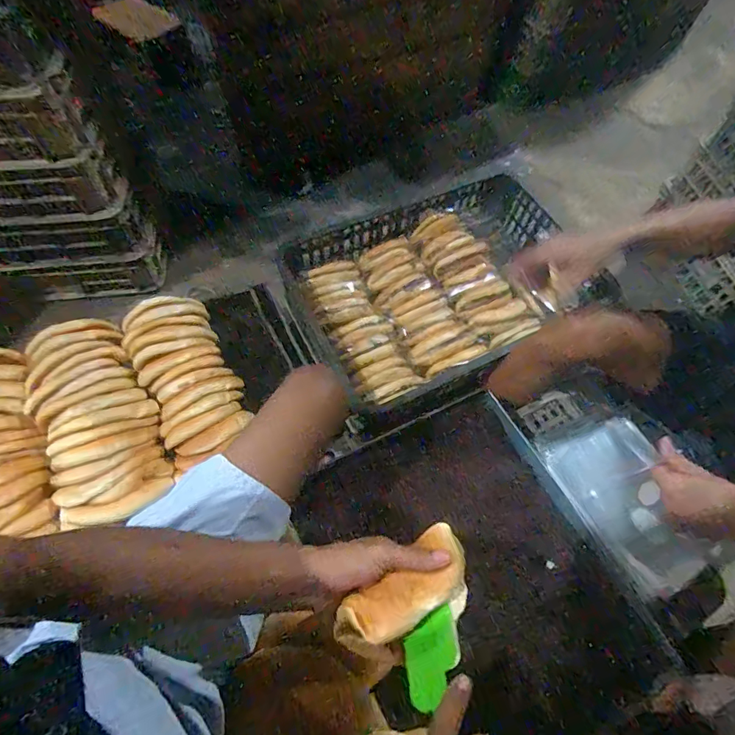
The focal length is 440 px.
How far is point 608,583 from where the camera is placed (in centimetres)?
65.3

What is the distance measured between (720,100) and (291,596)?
7.448 ft

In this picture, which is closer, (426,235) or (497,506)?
(497,506)

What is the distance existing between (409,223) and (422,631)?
2.932 feet

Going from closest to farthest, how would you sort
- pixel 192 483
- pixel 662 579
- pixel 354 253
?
1. pixel 192 483
2. pixel 662 579
3. pixel 354 253

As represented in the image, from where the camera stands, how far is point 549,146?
157.0 cm

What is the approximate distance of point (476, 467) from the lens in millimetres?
731

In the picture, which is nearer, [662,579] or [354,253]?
[662,579]

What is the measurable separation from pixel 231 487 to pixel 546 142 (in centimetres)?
162.7

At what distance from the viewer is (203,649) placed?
16.99 inches

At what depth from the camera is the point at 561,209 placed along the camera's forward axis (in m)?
1.649

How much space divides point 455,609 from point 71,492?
635 mm

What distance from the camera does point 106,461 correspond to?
0.742 meters

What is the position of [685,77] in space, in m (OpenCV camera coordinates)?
(1.217, -1.112, 1.681)

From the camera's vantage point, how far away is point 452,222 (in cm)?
104.3

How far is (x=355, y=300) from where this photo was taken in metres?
0.948

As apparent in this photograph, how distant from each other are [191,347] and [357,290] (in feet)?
1.231

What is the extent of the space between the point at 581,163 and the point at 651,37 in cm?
38.3

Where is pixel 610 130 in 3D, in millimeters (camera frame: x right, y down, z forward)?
(856, -834, 1548)

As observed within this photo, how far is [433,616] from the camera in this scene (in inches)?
16.59

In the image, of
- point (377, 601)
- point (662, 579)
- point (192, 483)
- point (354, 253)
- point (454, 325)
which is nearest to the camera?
point (377, 601)

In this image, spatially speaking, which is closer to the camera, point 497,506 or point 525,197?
point 497,506

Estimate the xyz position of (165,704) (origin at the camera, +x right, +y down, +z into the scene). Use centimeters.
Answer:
(-18.3, 30.5, 41.0)
